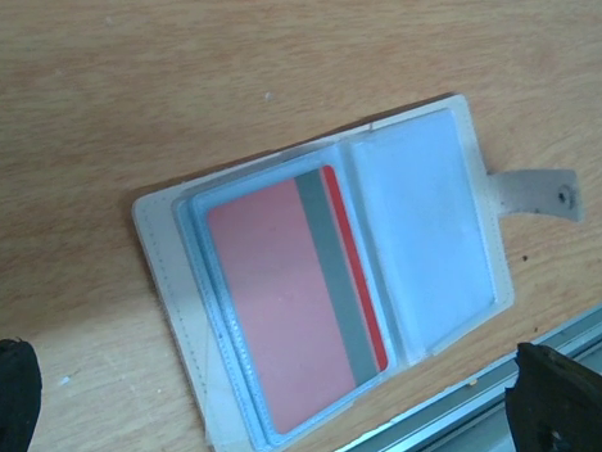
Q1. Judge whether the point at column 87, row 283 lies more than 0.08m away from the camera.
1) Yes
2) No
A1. 1

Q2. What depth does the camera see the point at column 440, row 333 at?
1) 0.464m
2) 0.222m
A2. 2

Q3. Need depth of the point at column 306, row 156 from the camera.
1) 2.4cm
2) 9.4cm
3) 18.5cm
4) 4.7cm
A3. 3

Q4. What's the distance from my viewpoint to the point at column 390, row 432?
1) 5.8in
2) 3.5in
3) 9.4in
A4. 3

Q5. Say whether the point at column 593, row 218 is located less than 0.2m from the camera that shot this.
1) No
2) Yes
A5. 1

